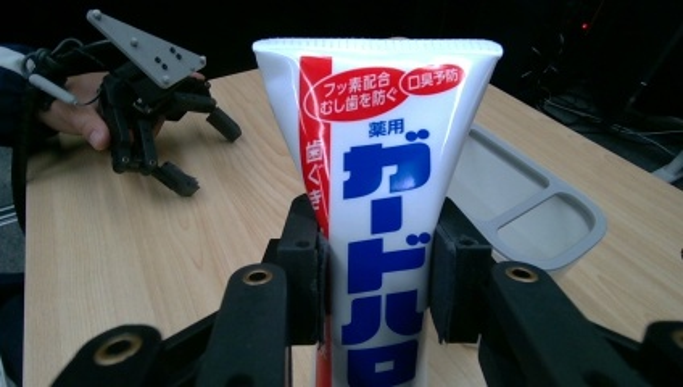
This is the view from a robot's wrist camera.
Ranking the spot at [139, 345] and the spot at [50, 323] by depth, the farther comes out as the spot at [50, 323].
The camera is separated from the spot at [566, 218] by 0.21m.
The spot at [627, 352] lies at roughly 0.06m from the camera.
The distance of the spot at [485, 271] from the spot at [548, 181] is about 0.18m.
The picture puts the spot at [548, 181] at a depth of 0.22m.
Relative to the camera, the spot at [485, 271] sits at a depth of 0.07m.
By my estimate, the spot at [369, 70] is 0.07m from the camera.
